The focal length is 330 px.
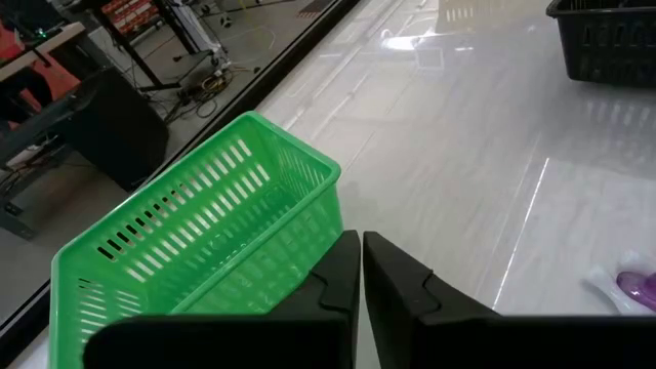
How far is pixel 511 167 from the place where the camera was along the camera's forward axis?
190mm

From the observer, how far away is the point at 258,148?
238 mm

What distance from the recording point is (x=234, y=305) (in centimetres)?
15.9

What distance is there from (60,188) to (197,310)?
124.59 inches

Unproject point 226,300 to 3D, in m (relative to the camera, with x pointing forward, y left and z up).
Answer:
(0.153, 0.049, -0.053)

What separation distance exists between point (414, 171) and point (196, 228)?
15.7 cm

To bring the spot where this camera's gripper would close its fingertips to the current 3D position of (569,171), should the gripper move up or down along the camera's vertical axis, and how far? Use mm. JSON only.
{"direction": "up", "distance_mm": 27}

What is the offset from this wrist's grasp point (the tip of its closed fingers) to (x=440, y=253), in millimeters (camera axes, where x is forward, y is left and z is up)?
(63, -47, -15)

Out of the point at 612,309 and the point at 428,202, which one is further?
the point at 428,202

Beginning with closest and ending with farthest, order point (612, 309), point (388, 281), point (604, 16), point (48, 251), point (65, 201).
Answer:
1. point (388, 281)
2. point (612, 309)
3. point (604, 16)
4. point (48, 251)
5. point (65, 201)

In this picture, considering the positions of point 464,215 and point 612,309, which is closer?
point 612,309

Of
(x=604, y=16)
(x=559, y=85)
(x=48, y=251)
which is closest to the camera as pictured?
(x=604, y=16)

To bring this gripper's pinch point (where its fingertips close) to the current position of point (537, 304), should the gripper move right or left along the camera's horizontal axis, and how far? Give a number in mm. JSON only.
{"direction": "right", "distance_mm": 78}

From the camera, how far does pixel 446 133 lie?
22.9cm

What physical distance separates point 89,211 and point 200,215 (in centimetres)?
239.6

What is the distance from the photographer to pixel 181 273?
23.2 centimetres

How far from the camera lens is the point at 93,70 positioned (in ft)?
6.800

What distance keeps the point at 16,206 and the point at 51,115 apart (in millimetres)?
1260

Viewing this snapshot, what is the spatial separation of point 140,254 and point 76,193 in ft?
9.116

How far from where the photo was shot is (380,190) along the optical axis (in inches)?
8.53

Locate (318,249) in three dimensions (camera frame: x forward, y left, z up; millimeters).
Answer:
(178, 7, -33)

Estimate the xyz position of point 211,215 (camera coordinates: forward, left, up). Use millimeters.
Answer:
(240, 86, -20)

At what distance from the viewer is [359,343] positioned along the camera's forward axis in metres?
0.157

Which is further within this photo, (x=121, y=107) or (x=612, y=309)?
(x=121, y=107)

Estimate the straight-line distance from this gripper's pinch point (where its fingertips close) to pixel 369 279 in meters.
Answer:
0.021

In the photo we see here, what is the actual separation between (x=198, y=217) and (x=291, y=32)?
3.050m

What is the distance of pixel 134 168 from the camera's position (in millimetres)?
2013
